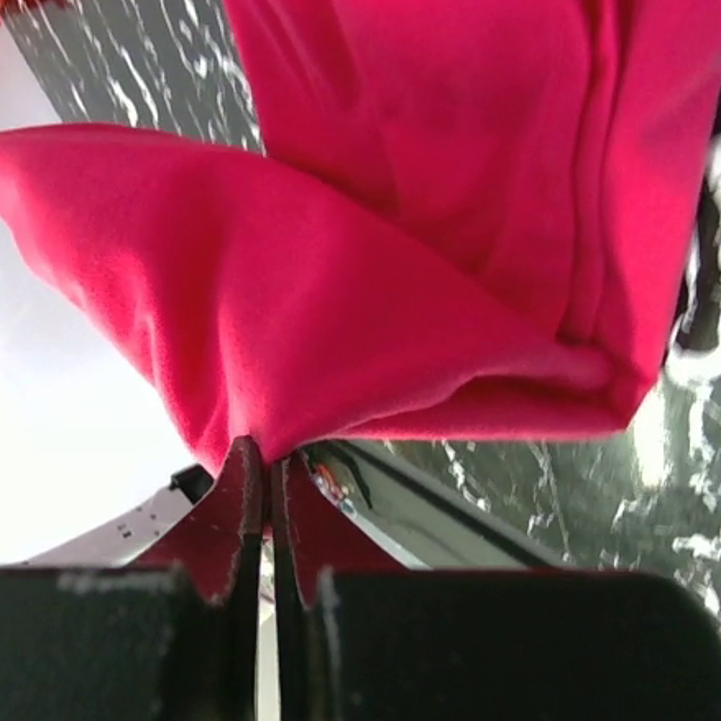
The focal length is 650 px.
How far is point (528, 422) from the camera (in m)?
0.213
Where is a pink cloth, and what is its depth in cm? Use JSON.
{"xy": [289, 280], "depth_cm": 16.9}
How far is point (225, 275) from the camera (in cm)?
17.8
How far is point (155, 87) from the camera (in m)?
0.442
